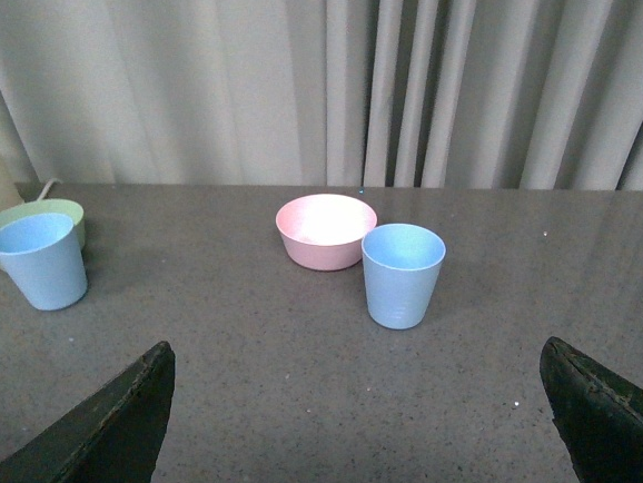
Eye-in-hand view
Input: Which object has the greater depth, the surface at x=63, y=307 or the surface at x=9, y=65?
Output: The surface at x=9, y=65.
Input: Let me know whether the surface at x=542, y=71 is farther from the camera than 13 inches.
Output: Yes.
Input: The surface at x=621, y=317 and the surface at x=25, y=117: how much farther off is the second one? Answer in inches.
Output: About 9.7 inches.
Input: distance from the surface at x=542, y=71 to the surface at x=25, y=117? Answer in inches.
Output: About 31.1 inches.
Input: How far is the surface at x=201, y=464 from me, looking through this camera? Answer in inches.
Output: About 12.5 inches.
